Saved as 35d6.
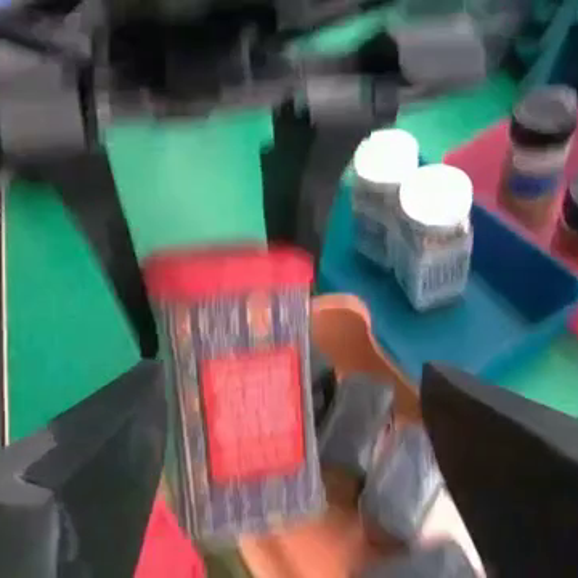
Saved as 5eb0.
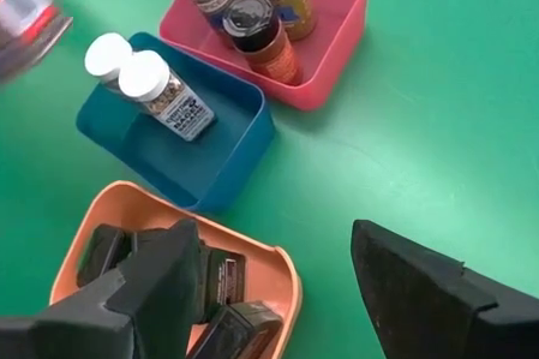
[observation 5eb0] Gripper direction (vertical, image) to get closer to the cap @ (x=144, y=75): up.
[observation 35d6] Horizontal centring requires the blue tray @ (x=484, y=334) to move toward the left.
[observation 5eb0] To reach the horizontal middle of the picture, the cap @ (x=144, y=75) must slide right.
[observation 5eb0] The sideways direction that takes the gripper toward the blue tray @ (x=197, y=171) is left.
